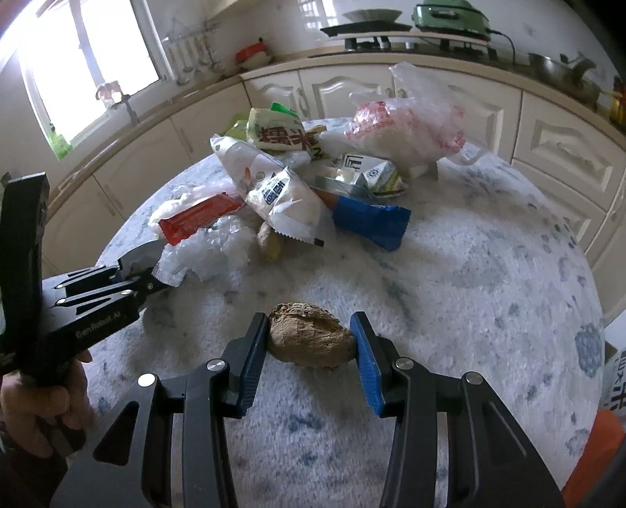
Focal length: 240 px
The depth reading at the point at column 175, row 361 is 135 millimeters.
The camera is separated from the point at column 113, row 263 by 236 millimeters.
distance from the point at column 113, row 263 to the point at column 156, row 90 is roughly 1501 millimeters
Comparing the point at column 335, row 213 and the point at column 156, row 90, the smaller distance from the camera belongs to the point at column 335, row 213.
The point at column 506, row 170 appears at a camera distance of 182 millimeters.
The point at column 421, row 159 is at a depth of 166 millimeters.
